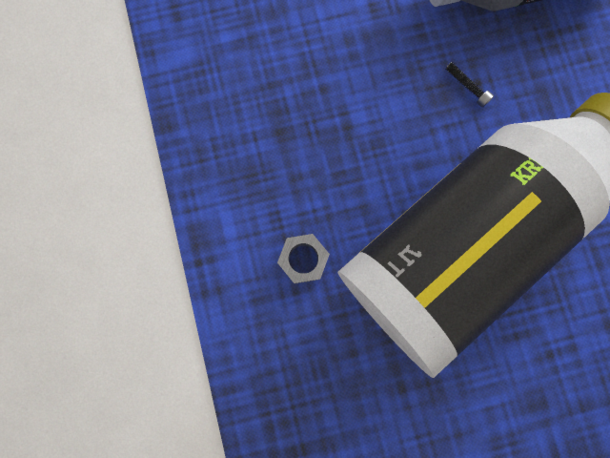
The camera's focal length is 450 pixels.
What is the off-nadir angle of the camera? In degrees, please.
8

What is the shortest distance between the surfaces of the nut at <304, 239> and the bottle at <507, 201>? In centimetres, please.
1

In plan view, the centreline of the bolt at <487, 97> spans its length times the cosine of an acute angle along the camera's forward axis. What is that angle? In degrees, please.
41

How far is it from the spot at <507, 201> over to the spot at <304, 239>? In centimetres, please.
11

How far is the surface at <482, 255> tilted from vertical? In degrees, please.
87

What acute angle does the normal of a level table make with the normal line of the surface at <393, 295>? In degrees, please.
18

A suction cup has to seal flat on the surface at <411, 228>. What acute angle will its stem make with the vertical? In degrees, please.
53

